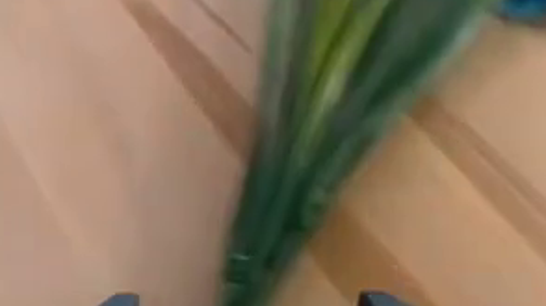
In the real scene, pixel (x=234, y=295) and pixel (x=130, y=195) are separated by 36 millimeters, point to point.
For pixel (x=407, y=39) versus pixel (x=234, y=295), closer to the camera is pixel (x=234, y=295).
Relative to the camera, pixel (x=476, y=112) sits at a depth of 165 millimeters.
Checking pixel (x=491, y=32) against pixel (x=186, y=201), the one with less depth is pixel (x=186, y=201).
